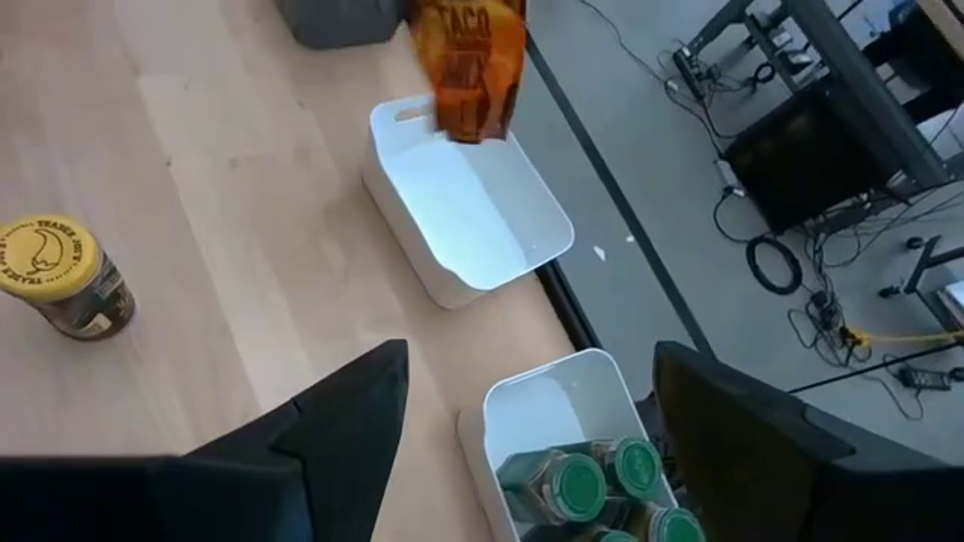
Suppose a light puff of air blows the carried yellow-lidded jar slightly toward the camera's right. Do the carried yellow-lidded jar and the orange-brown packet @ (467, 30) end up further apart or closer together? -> closer together
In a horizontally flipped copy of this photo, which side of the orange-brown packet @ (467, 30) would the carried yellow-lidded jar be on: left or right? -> right
